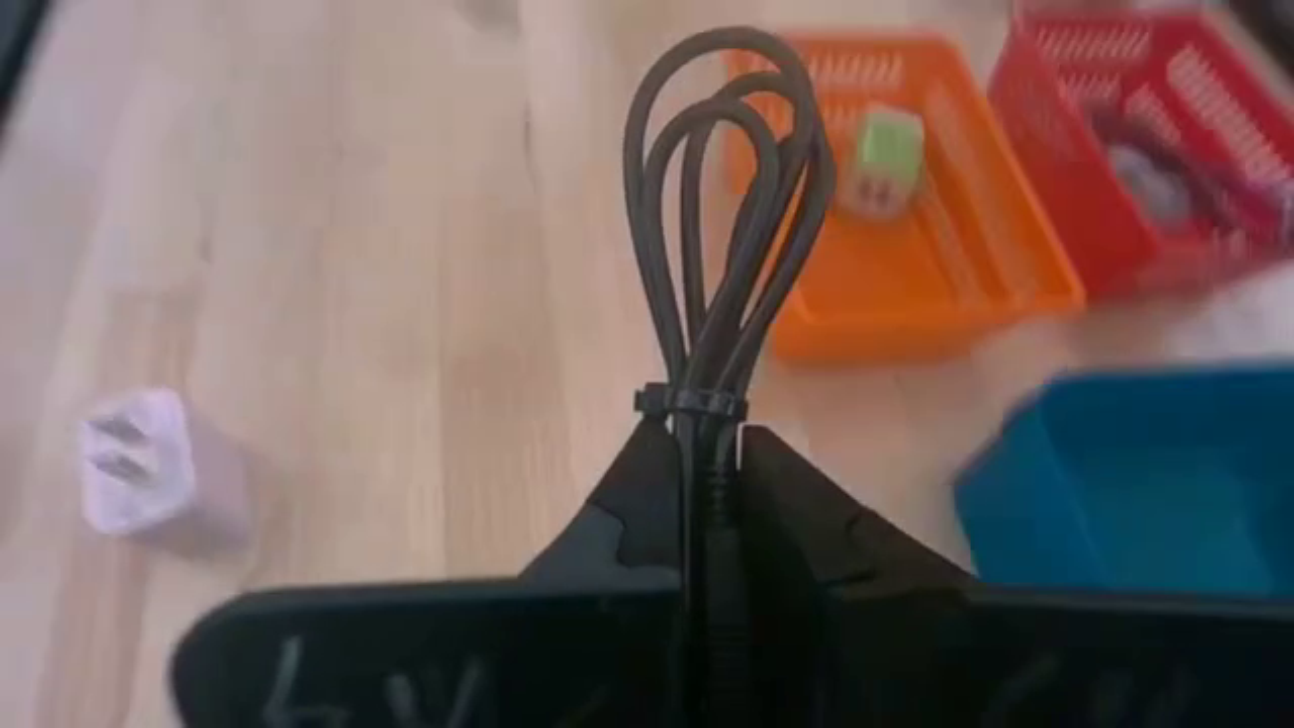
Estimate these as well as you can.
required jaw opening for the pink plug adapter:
46 mm.
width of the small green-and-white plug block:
31 mm.
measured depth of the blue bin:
265 mm.
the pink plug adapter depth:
185 mm.
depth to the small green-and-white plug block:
295 mm.
